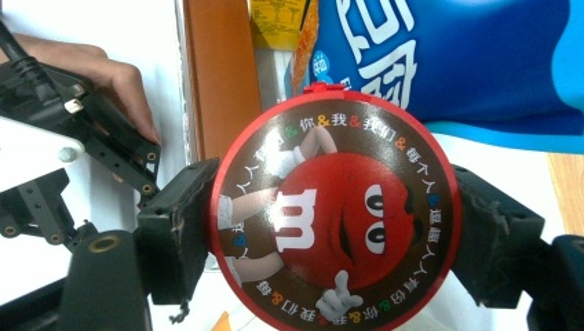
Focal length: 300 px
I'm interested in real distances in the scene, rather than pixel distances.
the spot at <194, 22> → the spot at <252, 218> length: 189mm.
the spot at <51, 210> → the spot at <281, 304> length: 174mm.
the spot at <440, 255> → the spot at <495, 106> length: 48mm.
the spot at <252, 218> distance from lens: 80mm.
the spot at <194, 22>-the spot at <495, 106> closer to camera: The spot at <495, 106>.
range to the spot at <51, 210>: 180mm.
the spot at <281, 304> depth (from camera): 80mm.
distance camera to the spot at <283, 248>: 81mm.
